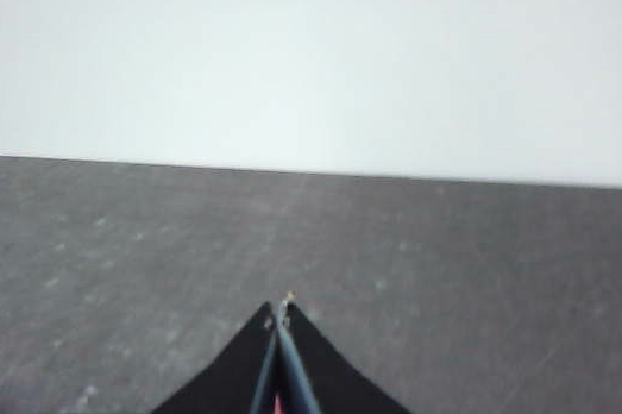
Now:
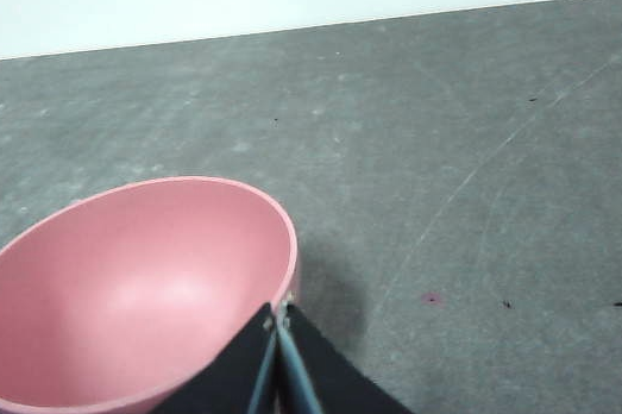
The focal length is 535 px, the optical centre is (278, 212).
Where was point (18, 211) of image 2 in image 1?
[124, 353]
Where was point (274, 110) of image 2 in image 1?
[341, 274]
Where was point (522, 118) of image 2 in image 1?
[562, 333]
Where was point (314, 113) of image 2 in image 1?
[377, 287]
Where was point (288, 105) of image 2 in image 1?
[354, 271]
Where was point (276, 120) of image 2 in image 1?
[344, 288]
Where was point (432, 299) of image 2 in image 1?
out of view
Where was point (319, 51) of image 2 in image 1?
[383, 208]
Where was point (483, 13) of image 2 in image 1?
[534, 190]
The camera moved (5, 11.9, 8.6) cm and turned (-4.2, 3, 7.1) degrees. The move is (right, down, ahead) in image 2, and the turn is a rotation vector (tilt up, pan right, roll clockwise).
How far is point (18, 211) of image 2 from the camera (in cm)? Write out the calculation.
In image 1: (124, 353)
Lens distortion: small
With the camera's turn undone = (124, 353) rotated by (4.2, -3, -7.1) degrees = (113, 333)
Disparity in y = 333 - 211 = 122 px
Pixels from centre = 333 - 212 = 121 px
Depth = (focal length × move down - pixels from centre × move ahead) / disparity = (535 × 11.9 - 121 × 8.6) / 122 = (6366.5 - 1040.6) / 122 = 5325.9 / 122 = 43.7 cm
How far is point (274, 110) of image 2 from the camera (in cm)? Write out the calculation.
In image 1: (341, 274)
Lens distortion: small
With the camera's turn undone = (341, 274) rotated by (4.2, -3, -7.1) degrees = (317, 228)
Disparity in y = 228 - 110 = 118 px
Pixels from centre = 228 - 212 = 16 px
Depth = (focal length × move down - pixels from centre × move ahead) / disparity = (535 × 11.9 - 16 × 8.6) / 118 = (6366.5 - 137.6) / 118 = 6228.9 / 118 = 52.8 cm
